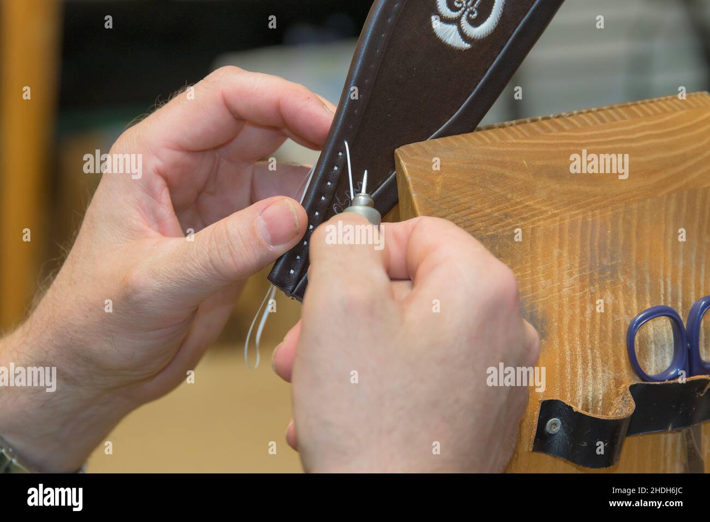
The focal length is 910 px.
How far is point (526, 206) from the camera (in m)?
0.490
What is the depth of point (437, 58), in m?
0.513
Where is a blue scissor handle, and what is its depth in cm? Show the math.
Position in the image: (676, 343)
Edges: (652, 306), (668, 380)
Size in pixels = √((668 - 652)² + (380 - 306)²) = 76 px
True size ≈ 4.0 cm
Distance from the camera = focal length · true size / size in pixels = 910 · 4.0 / 76 = 47.9 cm
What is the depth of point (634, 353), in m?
0.480
